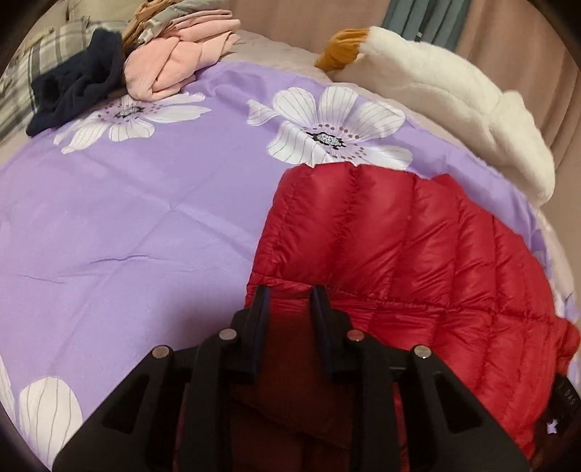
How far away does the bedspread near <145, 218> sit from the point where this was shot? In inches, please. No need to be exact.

~5 inches

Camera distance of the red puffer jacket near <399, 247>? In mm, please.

~117 millimetres

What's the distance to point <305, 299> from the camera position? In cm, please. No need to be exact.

~11 centimetres

